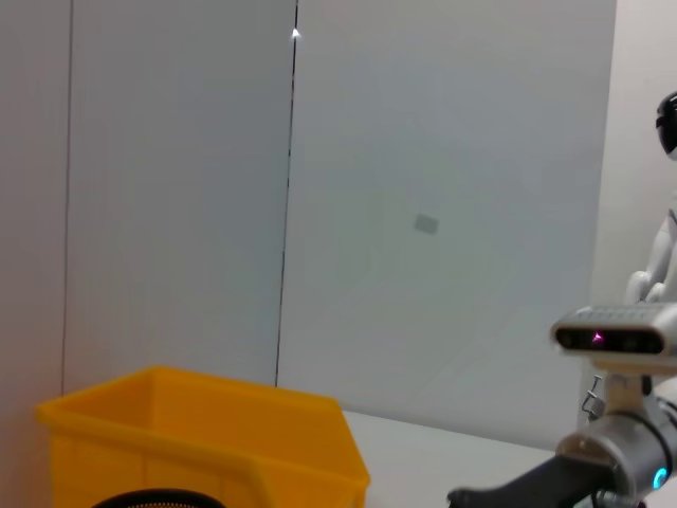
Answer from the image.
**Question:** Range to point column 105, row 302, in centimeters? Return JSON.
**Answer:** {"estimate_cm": 58.0}

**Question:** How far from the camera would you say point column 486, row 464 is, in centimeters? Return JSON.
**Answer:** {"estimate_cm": 73.2}

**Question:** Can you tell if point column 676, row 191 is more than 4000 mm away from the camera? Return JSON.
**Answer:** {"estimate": false}

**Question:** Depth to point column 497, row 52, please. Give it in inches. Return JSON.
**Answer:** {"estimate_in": 31.5}

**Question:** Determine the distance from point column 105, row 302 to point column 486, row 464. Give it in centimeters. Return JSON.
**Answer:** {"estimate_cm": 45.0}

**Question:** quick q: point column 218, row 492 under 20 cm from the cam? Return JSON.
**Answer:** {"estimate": false}

